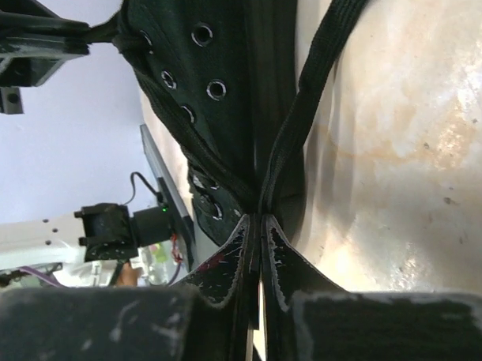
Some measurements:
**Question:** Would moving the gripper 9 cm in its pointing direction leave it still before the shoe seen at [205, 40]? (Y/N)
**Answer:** N

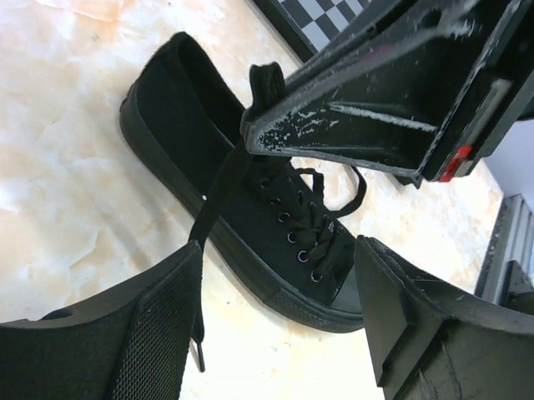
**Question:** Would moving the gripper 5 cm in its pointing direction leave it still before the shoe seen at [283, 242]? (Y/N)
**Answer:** Y

